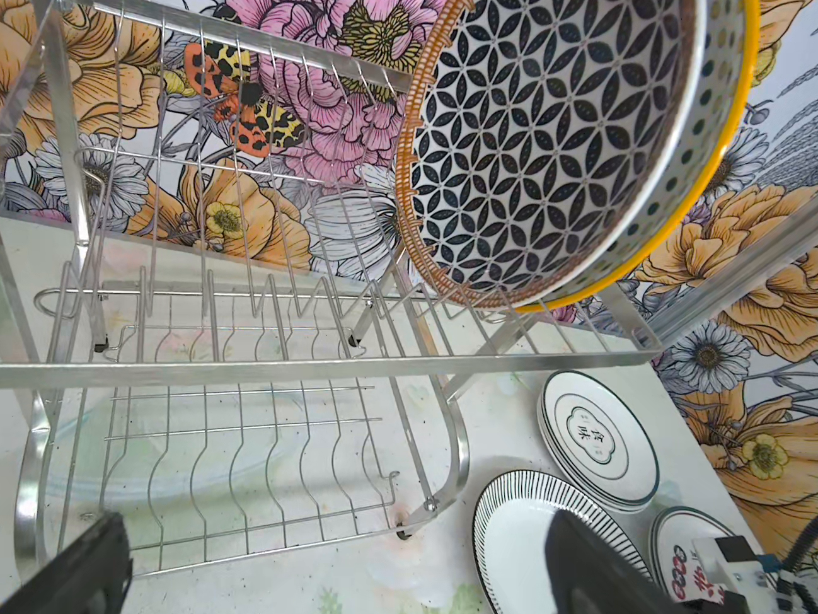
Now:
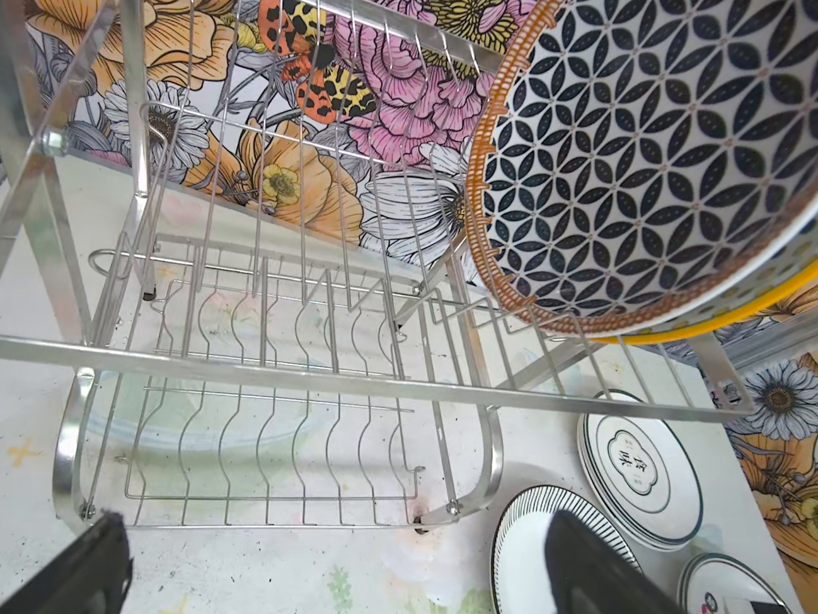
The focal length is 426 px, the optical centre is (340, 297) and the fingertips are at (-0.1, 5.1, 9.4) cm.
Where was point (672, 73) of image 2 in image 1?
[549, 73]
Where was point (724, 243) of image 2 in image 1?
[609, 206]
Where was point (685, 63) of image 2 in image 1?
[558, 64]
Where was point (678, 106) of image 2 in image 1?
[558, 99]
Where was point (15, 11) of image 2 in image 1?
out of view
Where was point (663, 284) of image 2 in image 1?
[569, 250]
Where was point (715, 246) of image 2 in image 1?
[603, 210]
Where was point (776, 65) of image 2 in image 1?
[624, 56]
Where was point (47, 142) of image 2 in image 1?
out of view
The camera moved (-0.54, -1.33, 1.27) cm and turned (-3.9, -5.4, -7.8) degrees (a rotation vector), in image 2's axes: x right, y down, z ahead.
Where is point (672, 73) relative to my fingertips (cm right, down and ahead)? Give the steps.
Same point in image 1: (549, 73)
Lens distortion: small, but non-square pixels can throw off triangulation
Depth: about 20.7 cm
Right of the camera: about 16.2 cm
Down from the camera: about -10.2 cm
From the fingertips = (right, down, depth) - fingertips = (16.2, -10.2, 20.7) - (-0.1, 5.1, 9.4) = (16.3, -15.3, 11.3) cm
Would closing now pinch that exact spot? no
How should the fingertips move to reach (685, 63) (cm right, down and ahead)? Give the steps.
Same point in image 1: (558, 64)
Lens distortion: small, but non-square pixels can throw off triangulation
Depth: about 20.1 cm
Right of the camera: about 16.4 cm
Down from the camera: about -10.3 cm
From the fingertips = (right, down, depth) - fingertips = (16.4, -10.3, 20.1) - (-0.1, 5.1, 9.4) = (16.5, -15.4, 10.7) cm
Would closing now pinch that exact spot? no
